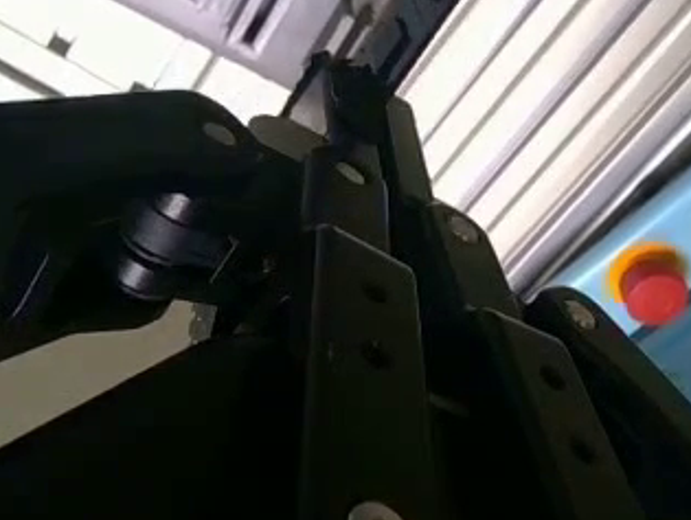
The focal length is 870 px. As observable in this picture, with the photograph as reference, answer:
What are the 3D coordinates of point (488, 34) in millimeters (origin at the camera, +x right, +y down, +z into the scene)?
(62, -99, 371)

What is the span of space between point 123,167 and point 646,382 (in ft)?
0.222

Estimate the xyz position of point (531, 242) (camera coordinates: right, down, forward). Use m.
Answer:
(0.092, -0.009, 0.434)

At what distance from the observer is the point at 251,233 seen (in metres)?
0.110

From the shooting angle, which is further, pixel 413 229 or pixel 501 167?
pixel 501 167

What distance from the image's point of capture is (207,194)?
103 millimetres

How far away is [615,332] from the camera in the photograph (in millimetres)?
118

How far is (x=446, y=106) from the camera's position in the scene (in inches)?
15.42

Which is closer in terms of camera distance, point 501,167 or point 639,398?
point 639,398

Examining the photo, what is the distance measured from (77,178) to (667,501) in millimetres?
73

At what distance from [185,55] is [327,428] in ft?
1.059

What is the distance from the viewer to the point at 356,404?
0.076 meters

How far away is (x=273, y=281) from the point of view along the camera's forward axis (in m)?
0.104

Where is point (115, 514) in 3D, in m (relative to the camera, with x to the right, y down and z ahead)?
(-0.017, 0.019, 0.067)

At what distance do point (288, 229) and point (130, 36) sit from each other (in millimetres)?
282

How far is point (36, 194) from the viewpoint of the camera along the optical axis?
0.277 ft

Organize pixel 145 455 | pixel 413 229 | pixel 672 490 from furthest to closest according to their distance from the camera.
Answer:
pixel 413 229 > pixel 672 490 > pixel 145 455

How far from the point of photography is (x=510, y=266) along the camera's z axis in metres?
0.443

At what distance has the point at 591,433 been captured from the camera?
8.8 cm

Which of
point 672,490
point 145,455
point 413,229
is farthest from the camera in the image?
point 413,229

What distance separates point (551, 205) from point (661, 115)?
0.066 metres

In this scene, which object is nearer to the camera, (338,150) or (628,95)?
(338,150)

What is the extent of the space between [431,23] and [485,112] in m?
0.248
